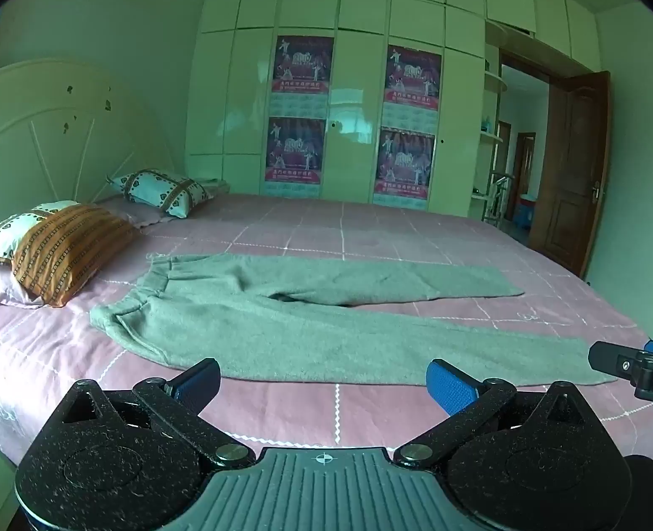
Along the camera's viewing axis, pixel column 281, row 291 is 562 mm out.
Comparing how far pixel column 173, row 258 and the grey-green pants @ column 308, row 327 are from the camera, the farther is pixel column 173, row 258.
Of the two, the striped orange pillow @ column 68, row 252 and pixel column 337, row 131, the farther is pixel column 337, row 131.
